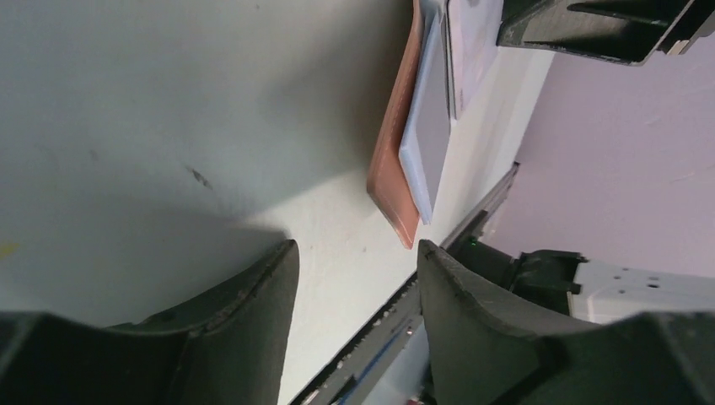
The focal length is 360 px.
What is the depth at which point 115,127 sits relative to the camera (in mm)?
77

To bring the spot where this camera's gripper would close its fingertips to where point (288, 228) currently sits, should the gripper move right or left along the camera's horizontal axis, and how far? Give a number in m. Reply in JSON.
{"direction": "left", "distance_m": 0.027}

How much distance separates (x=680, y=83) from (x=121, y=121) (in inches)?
28.20

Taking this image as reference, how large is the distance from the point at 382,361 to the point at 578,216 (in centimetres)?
51.2

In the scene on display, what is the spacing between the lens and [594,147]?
0.621 m

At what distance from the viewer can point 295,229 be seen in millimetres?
149

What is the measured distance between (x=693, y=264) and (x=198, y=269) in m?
0.777

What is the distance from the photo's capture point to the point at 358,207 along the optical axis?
7.54 inches

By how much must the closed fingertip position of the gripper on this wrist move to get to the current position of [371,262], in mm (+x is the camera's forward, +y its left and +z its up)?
(91, -10, -21)

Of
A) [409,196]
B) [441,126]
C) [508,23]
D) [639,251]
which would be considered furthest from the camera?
[639,251]

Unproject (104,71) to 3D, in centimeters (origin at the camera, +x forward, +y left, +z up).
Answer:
(7.1, 5.0, 2.6)

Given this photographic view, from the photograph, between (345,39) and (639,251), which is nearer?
(345,39)

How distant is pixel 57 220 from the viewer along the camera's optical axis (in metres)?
0.074

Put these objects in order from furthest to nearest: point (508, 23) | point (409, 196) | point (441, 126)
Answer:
point (508, 23)
point (441, 126)
point (409, 196)

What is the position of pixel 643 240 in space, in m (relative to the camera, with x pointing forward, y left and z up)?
(0.625, -0.496, -0.065)

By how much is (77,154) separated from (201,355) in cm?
4.8

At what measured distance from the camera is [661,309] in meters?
0.332

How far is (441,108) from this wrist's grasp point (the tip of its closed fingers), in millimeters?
75

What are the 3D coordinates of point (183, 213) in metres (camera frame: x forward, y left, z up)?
(0.100, 0.049, -0.003)

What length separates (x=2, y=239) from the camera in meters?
0.068

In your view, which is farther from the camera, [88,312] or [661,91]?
[661,91]

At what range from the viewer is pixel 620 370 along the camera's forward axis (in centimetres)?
3.9

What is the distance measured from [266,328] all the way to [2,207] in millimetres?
64

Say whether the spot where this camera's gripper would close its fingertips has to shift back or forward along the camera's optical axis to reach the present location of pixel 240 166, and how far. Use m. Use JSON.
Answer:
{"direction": "back", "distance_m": 0.038}

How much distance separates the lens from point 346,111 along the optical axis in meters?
0.146

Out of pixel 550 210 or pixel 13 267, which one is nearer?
pixel 13 267
